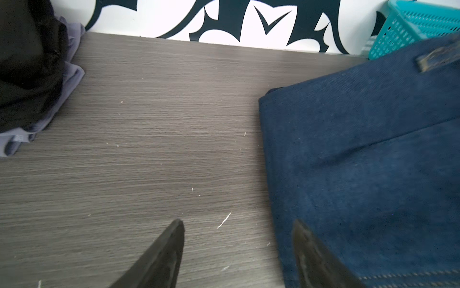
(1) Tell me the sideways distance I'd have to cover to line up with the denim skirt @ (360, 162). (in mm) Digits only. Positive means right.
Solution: 140
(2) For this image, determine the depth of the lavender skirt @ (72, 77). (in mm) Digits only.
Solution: 261
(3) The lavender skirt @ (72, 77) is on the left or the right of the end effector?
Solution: left
